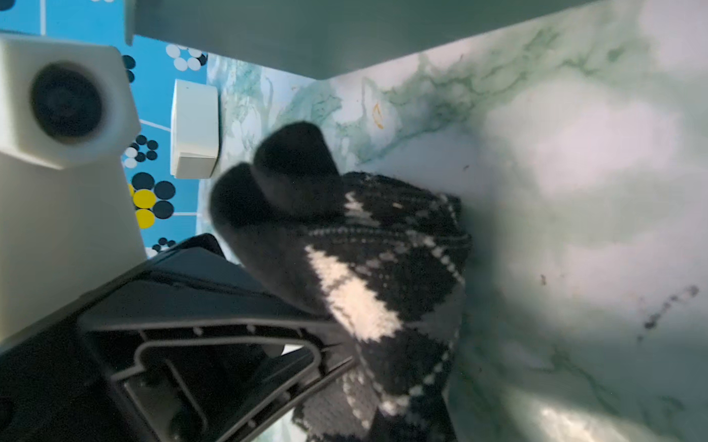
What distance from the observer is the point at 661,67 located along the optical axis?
0.060m

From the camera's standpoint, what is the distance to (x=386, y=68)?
142mm

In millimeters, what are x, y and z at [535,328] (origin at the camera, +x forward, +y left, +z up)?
(82, -47, -26)

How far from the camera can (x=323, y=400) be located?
11.2cm

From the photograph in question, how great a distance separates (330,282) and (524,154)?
0.195 ft

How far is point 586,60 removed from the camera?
0.073m

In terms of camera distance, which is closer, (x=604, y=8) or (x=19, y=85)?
(x=604, y=8)

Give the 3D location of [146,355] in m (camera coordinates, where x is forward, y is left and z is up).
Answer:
(0.113, 0.061, -0.038)

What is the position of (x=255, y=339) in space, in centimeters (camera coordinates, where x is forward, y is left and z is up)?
(11.0, 2.9, -3.4)

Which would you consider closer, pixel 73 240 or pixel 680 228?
pixel 680 228

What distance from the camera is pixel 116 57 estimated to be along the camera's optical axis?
0.388ft

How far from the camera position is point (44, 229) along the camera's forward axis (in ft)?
0.398

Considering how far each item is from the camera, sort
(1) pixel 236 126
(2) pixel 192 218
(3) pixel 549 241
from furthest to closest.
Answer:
1. (2) pixel 192 218
2. (1) pixel 236 126
3. (3) pixel 549 241

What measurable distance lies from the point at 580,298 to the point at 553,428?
0.031 meters

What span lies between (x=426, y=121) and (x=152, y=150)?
56.5 cm

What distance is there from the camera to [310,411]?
114mm

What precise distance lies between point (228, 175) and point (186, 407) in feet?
0.260

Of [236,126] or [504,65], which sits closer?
[504,65]

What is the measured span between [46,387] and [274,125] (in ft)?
0.631

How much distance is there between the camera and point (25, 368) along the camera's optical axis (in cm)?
10.2

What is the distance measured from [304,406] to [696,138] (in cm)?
12.4

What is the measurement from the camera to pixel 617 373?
0.065 m

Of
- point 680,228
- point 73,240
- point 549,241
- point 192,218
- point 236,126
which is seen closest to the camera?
point 680,228
